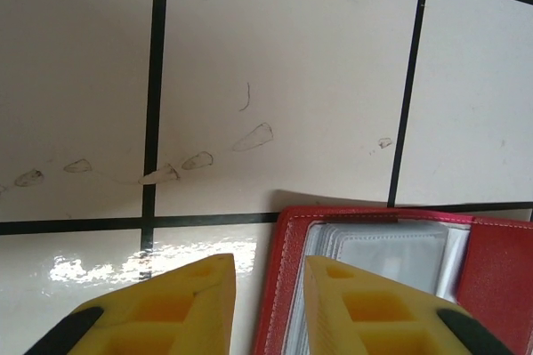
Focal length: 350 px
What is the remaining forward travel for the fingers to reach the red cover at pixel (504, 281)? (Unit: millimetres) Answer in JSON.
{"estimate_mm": 54}
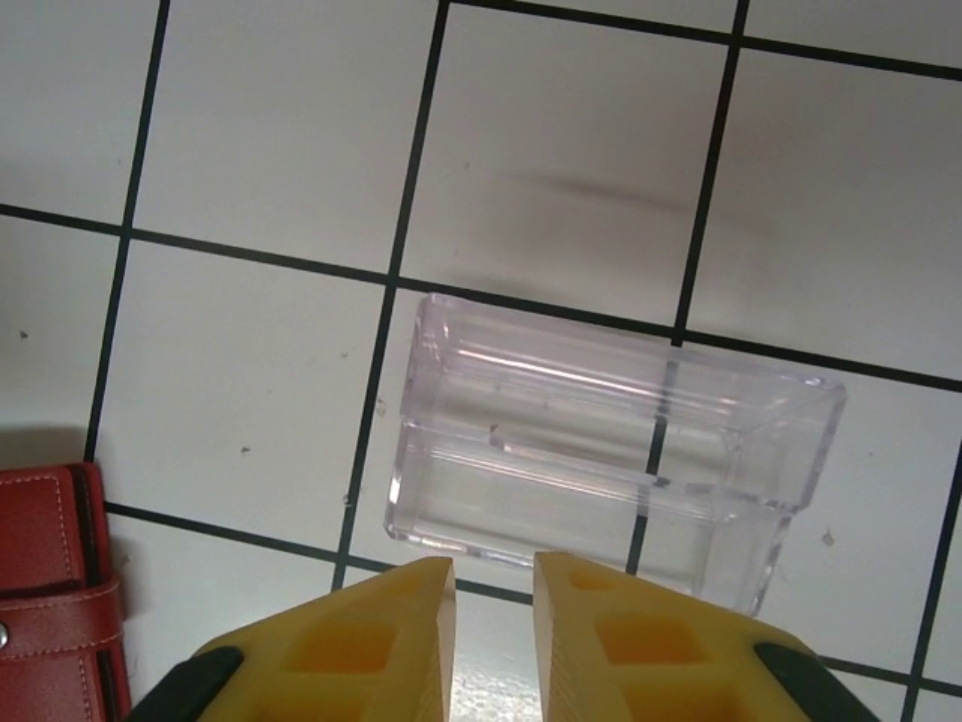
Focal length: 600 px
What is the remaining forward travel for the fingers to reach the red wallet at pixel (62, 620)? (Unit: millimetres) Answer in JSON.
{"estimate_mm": 70}
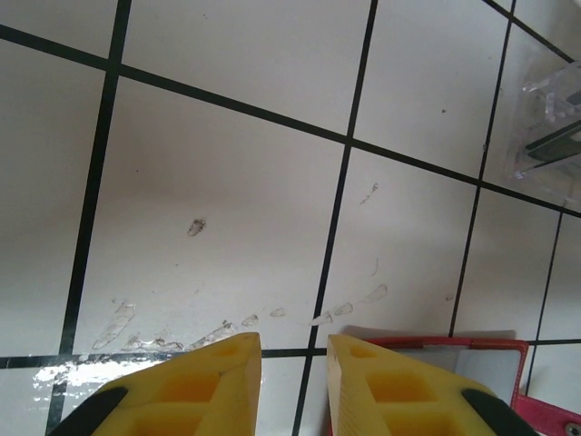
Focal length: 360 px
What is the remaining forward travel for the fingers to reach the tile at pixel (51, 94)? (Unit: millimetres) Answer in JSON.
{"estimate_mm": 48}
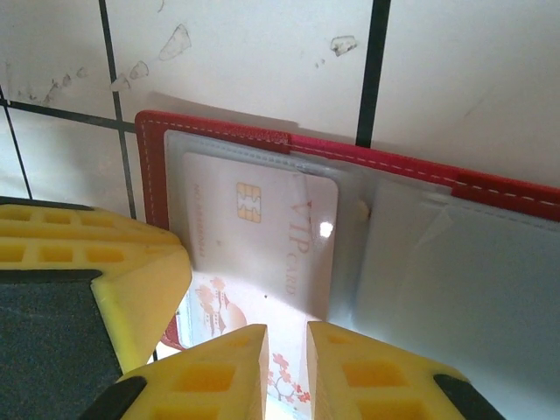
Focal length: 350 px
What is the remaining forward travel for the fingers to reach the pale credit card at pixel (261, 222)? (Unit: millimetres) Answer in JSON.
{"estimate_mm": 20}
